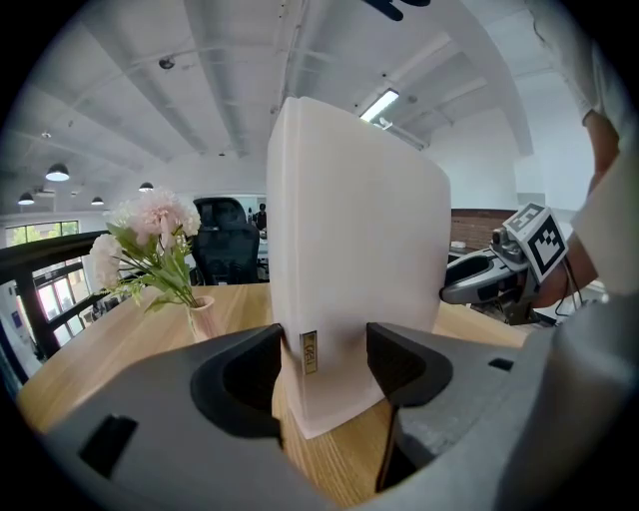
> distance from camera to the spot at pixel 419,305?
0.129 m
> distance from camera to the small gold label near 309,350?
0.083 m
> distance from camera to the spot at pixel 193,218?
0.172 m
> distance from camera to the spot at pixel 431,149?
2.342 m
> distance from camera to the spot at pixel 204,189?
4.638 m
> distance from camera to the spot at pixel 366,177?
0.091 m
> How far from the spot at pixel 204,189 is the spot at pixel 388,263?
6.823 m
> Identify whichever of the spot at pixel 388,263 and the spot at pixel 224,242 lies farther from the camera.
the spot at pixel 224,242
